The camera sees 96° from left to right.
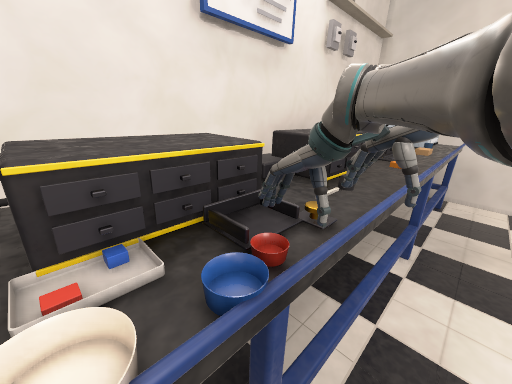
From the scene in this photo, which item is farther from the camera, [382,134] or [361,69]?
[382,134]

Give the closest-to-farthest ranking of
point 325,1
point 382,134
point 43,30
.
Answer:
point 382,134 → point 43,30 → point 325,1

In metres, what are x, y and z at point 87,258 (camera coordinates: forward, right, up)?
(0.480, -0.352, -0.139)

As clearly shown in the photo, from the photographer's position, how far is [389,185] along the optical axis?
1.14 m

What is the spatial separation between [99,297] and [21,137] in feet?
3.77

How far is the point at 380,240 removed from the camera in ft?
7.34

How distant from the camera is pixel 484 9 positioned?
2.73 m

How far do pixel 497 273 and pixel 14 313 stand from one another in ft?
9.04

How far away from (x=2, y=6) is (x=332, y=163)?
1.54 m

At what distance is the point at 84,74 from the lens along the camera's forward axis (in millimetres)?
1164

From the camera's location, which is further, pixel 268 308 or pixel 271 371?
pixel 271 371

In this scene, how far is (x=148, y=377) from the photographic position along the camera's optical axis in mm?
255

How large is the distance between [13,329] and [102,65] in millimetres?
1320

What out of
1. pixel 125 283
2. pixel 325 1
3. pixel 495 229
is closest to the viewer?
pixel 125 283

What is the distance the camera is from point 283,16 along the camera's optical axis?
1876 millimetres

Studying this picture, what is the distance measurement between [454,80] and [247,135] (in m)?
2.01

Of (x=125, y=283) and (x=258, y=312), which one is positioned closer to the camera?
(x=258, y=312)

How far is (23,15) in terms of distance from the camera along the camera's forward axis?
38.44 inches

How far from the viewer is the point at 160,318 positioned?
0.37 m

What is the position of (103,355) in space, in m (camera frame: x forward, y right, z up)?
(0.306, -0.203, -0.218)

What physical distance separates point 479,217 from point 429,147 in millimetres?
1469

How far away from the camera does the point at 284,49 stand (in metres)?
2.10

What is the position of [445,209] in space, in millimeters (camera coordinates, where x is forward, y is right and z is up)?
(3062, 2526, -233)
